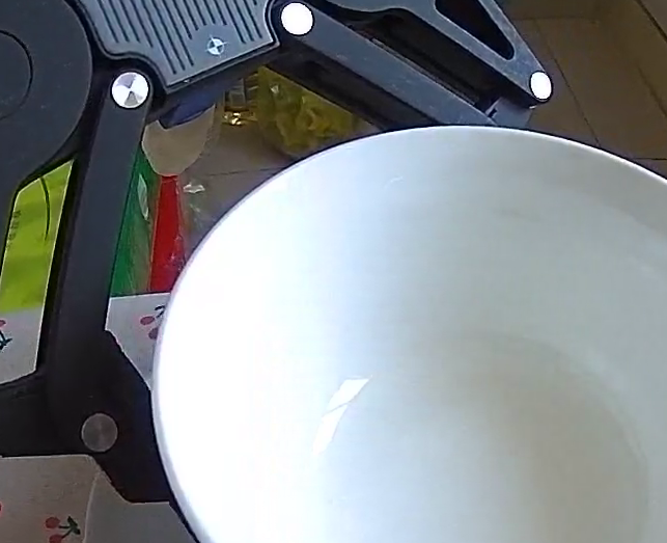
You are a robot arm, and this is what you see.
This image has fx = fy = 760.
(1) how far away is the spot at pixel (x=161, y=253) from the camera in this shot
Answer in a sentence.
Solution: The distance between the camera and the spot at pixel (x=161, y=253) comes out to 747mm.
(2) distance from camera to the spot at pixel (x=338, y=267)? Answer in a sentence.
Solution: The z-distance from the camera to the spot at pixel (x=338, y=267) is 139mm.
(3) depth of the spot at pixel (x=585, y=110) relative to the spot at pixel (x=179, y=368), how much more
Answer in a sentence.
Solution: The additional distance from the camera to the spot at pixel (x=585, y=110), beyond the spot at pixel (x=179, y=368), is 1179mm.
